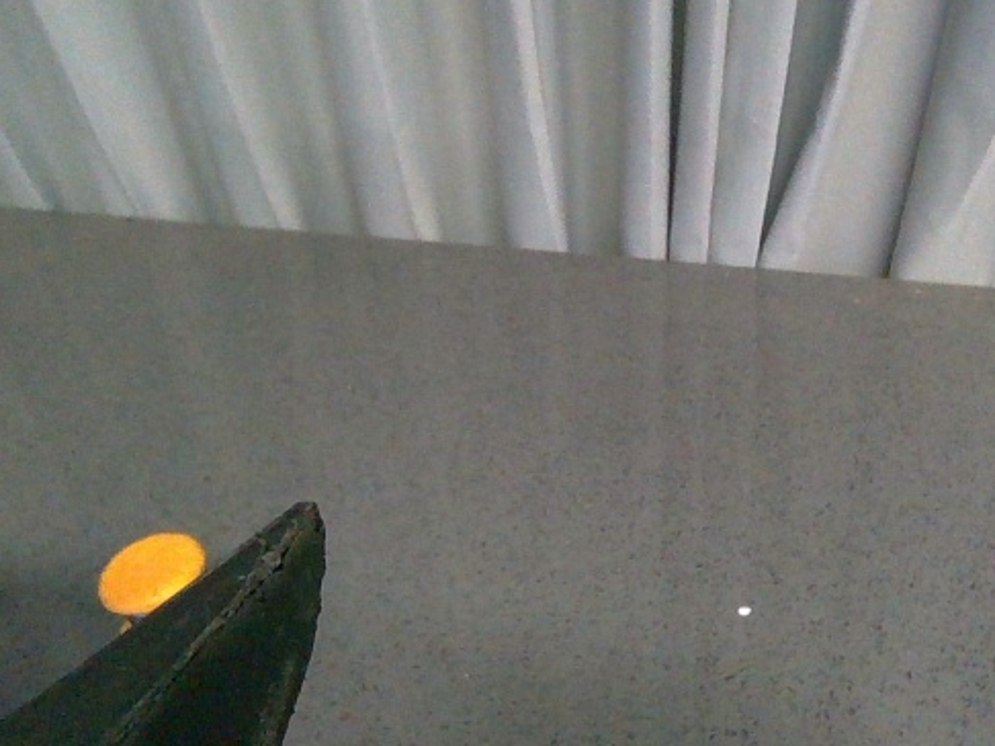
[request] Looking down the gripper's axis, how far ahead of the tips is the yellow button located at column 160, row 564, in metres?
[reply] Close to 0.154 metres.
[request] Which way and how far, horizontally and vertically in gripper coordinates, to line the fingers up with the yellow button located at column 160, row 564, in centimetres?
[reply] Move 17.8 centimetres to the left and 16.1 centimetres down.
